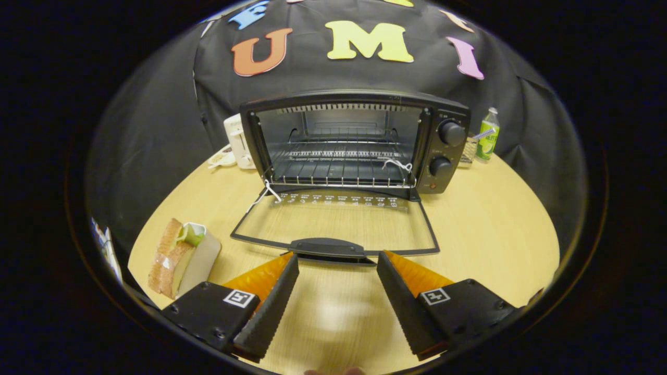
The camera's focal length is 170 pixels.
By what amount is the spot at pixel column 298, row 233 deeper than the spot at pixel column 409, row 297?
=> 158 millimetres.
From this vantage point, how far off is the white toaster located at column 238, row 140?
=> 319 millimetres.
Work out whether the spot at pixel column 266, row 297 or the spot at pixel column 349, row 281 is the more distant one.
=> The spot at pixel column 349, row 281.
